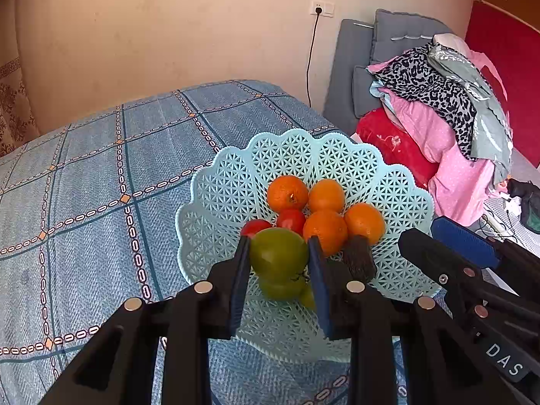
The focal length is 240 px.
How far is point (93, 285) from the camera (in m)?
0.151
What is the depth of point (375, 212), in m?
0.199
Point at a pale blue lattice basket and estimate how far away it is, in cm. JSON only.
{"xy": [227, 191], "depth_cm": 21.5}
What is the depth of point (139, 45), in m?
0.748
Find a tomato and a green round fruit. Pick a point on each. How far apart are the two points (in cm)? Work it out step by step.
Tomato: at (257, 222), depth: about 19.5 cm
Green round fruit: at (279, 252), depth: about 10.5 cm
Offset in the image plane: about 1.7 cm
Depth offset = 19.5 - 10.5 = 9.0 cm
Distance = sqrt(offset in the image plane^2 + depth offset^2) = sqrt(1.7^2 + 9.0^2) = 9.2 cm
